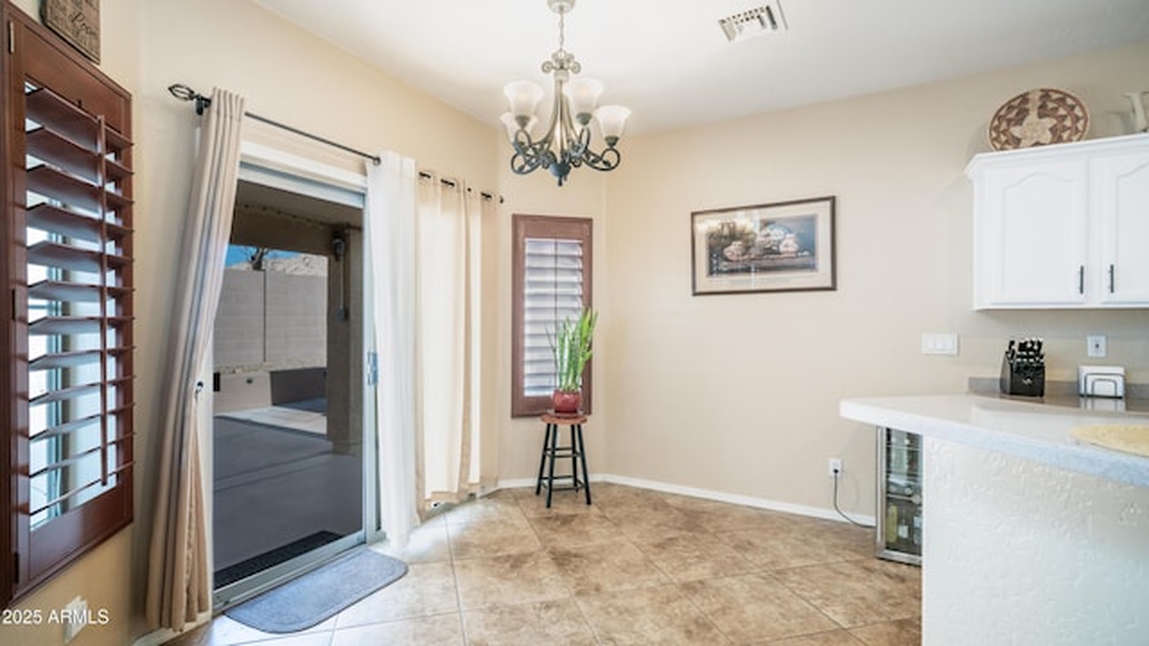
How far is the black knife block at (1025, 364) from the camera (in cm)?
269.7
